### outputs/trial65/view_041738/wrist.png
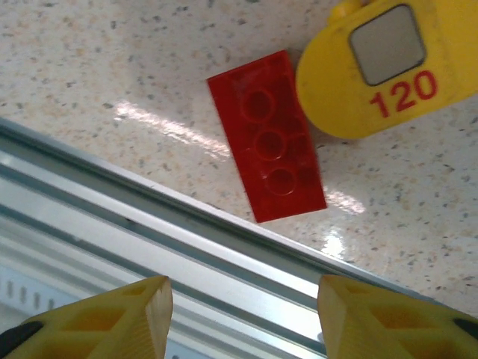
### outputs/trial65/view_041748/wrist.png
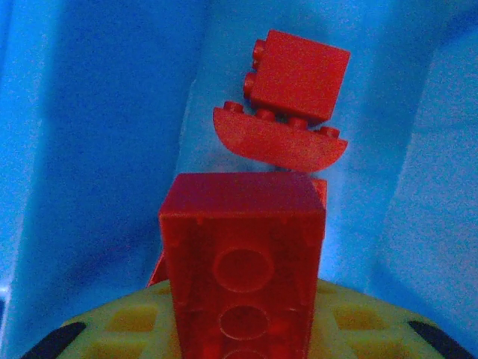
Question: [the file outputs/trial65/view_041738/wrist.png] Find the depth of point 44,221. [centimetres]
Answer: 18.3 centimetres

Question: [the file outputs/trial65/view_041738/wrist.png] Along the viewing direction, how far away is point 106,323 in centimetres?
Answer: 7.2 centimetres

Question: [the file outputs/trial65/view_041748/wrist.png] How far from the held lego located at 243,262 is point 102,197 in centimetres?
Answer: 5.5 centimetres

